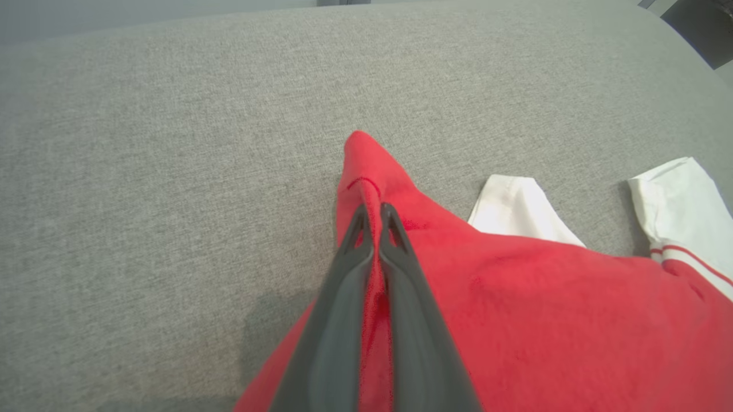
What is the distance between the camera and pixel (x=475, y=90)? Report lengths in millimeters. 206 mm
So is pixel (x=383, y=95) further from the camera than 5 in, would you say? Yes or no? Yes
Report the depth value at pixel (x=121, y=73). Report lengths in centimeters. 16.1 cm
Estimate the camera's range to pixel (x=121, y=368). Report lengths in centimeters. 10.6 cm
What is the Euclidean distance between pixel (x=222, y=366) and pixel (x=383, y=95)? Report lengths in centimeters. 17.2 cm
